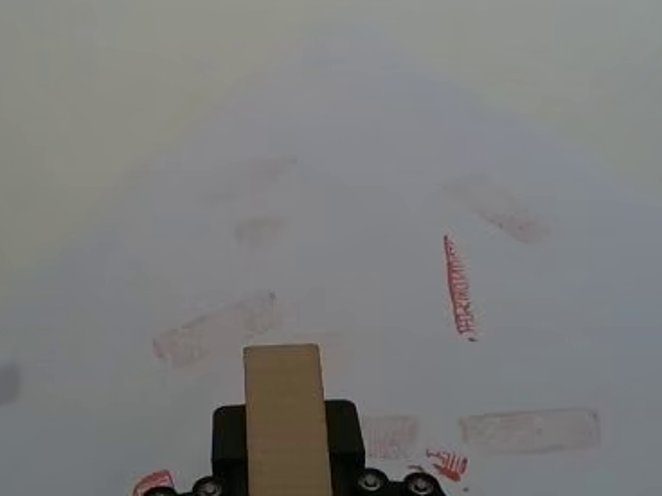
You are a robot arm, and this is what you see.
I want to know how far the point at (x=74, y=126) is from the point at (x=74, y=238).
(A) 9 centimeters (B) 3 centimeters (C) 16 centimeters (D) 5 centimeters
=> (D)
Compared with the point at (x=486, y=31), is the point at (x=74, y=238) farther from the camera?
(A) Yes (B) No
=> (B)
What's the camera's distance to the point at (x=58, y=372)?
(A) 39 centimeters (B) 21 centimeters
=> (B)
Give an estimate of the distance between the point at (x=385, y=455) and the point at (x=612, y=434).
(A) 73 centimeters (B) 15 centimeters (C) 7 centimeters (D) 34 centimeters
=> (C)
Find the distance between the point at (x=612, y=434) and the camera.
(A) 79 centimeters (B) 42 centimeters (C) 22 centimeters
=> (C)
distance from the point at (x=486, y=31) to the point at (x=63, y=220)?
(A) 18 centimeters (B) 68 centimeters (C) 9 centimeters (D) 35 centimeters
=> (A)
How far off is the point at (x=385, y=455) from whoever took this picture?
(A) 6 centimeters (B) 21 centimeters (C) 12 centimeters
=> (B)
